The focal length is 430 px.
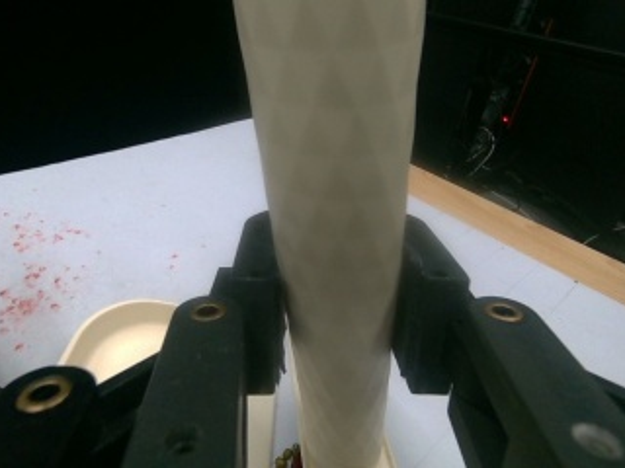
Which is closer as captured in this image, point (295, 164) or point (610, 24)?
point (295, 164)

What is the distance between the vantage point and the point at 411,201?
405mm

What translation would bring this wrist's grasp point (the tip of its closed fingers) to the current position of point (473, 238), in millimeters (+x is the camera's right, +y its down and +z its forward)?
(131, -4, 251)

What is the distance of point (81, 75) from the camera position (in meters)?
0.756

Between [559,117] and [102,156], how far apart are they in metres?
1.650

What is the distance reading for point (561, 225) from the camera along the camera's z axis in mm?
1640

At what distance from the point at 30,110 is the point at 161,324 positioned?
2.241 feet

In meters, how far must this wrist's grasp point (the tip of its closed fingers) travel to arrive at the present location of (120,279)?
0.210

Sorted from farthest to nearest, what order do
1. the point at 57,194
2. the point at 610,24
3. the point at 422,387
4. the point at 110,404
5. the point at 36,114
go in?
the point at 610,24
the point at 36,114
the point at 57,194
the point at 422,387
the point at 110,404

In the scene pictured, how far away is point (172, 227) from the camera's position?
330 millimetres

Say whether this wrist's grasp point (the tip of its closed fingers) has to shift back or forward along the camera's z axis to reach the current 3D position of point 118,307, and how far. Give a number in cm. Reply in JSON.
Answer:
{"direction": "forward", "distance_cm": 10.9}

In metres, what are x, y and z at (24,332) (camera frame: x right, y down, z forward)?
(-0.164, 0.056, 0.233)

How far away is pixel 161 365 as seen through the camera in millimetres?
59

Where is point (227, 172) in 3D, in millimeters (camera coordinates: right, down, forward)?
(-84, -60, 414)

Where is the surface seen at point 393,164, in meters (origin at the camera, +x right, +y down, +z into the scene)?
(0.012, -0.011, 0.066)

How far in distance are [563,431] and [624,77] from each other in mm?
1050

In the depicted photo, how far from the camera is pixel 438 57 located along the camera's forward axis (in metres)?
1.256

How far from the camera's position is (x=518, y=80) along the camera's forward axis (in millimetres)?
1688

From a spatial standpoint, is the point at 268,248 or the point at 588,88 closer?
the point at 268,248

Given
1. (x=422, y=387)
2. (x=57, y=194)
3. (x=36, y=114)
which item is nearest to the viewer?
(x=422, y=387)

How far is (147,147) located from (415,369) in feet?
1.391

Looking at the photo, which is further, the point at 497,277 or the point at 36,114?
the point at 36,114

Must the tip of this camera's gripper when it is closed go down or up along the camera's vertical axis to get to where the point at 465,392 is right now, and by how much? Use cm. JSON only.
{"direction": "down", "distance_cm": 1.9}

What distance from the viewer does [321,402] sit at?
95 mm

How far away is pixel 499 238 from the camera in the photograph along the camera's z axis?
399mm

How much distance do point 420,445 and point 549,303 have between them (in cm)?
16.2

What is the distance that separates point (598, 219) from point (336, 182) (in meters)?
1.764
